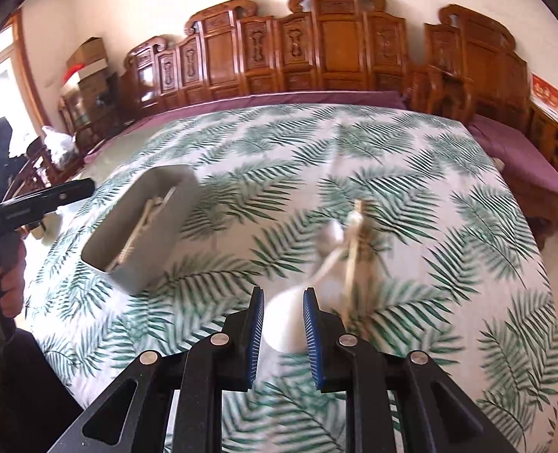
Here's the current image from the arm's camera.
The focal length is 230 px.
**Question:** Let me know the depth of the tray at column 163, row 247.
A. 11.1 inches
B. 57.9 inches
C. 19.3 inches
D. 33.4 inches
**Answer:** A

**Question:** How far does the leaf-print cloth at column 398, row 152 lie from the point of view of this shot?
A. 7.3 inches
B. 14.8 inches
C. 1.8 inches
D. 3.6 inches
**Answer:** B

**Question:** Compare the depth of the spot at column 257, row 132 and the spot at column 459, row 263; which is closer to the camera?
A. the spot at column 257, row 132
B. the spot at column 459, row 263
**Answer:** B

**Question:** Along the viewing direction, how far away is the spot at column 305, row 105?
A. 12.1 inches
B. 45.3 inches
C. 6.3 inches
D. 23.4 inches
**Answer:** D

